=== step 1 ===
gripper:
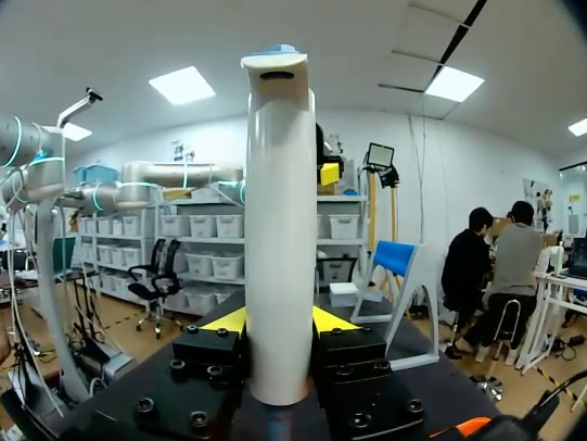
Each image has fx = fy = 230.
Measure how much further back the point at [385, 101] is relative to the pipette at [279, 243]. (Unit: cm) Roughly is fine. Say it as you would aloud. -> Two hundred thirty-seven centimetres
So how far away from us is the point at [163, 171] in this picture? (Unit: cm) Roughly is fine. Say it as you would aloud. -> Seventy-seven centimetres
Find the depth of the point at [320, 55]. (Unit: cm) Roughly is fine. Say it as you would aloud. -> One hundred seventy-three centimetres
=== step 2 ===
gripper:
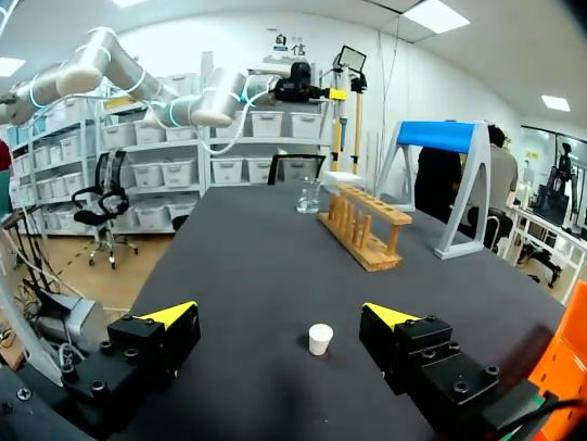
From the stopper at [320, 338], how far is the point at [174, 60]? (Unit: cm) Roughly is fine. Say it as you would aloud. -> Two hundred ninety-one centimetres
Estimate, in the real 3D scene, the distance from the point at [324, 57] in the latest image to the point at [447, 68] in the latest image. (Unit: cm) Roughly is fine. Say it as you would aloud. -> Two hundred fourteen centimetres
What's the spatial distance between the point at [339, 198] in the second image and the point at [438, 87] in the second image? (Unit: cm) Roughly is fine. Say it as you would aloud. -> Three hundred fifty-one centimetres
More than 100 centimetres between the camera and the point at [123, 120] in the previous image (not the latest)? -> Yep
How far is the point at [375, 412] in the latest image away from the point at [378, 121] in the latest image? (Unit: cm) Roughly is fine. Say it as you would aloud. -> Two hundred ninety-four centimetres
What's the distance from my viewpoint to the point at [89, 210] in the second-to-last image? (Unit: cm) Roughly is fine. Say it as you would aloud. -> Seventy centimetres
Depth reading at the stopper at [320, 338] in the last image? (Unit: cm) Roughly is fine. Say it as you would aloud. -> Eighteen centimetres
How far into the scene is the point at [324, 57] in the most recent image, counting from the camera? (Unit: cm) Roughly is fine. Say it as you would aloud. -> Two hundred seventeen centimetres
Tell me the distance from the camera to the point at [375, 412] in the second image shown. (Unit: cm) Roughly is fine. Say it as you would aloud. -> Twelve centimetres
